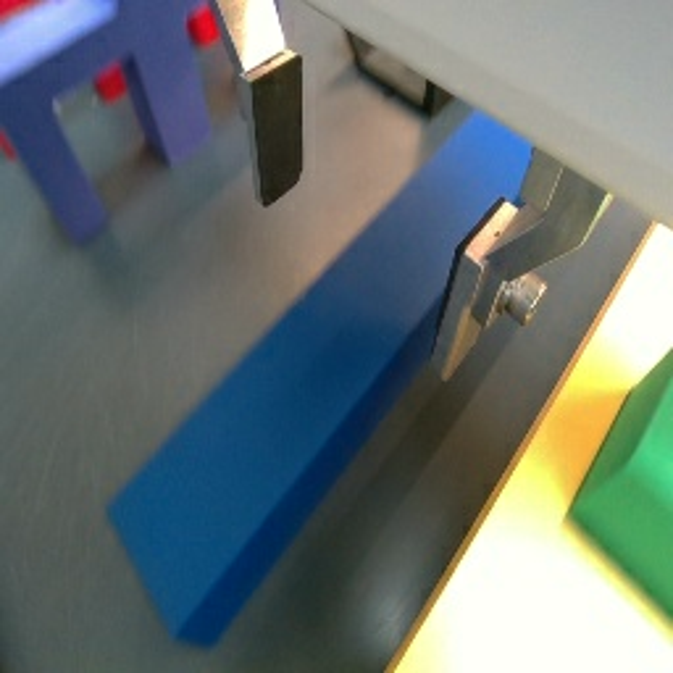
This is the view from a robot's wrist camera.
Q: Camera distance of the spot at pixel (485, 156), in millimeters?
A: 179 millimeters.
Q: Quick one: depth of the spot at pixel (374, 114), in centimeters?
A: 25.4 centimeters.
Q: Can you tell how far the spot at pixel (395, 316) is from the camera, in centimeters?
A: 14.6 centimeters.
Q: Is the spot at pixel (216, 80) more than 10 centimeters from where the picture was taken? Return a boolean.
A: True
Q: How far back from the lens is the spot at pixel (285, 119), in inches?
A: 5.9 inches.
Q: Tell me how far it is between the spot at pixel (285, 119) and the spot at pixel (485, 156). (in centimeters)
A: 8.9 centimeters.
